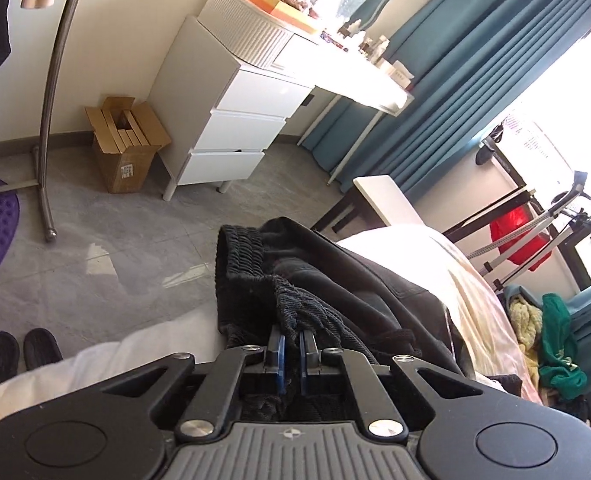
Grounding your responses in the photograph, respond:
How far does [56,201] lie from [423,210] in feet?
6.185

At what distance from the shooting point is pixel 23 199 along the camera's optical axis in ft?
2.546

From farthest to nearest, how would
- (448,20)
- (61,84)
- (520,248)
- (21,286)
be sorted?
(448,20) > (520,248) > (61,84) > (21,286)

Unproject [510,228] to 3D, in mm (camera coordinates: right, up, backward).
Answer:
(951, 64, -1206)

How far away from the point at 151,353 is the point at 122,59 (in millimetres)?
1124

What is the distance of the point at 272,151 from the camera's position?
178.6 cm

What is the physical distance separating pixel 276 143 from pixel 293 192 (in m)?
0.408

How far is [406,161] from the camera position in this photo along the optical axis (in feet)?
5.843

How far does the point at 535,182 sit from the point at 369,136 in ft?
3.559

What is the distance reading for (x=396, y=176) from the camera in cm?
183.2

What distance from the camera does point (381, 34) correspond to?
1.415 metres

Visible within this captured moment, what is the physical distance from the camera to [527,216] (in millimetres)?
1109

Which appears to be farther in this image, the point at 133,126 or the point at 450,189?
the point at 450,189

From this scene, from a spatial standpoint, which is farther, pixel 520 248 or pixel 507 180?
pixel 507 180

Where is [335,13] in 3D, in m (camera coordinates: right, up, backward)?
(0.178, 1.020, -1.183)

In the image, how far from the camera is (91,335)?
0.707m

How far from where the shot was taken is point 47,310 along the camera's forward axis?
25.97 inches

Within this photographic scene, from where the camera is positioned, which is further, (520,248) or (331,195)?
(331,195)

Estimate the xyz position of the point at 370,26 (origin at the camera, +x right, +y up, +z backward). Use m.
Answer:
(0.371, 1.074, -1.328)

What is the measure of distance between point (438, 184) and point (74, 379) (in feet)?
6.388

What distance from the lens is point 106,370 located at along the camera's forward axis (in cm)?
21.5

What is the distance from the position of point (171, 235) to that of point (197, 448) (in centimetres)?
109.5

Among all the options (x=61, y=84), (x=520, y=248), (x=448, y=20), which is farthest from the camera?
(x=448, y=20)
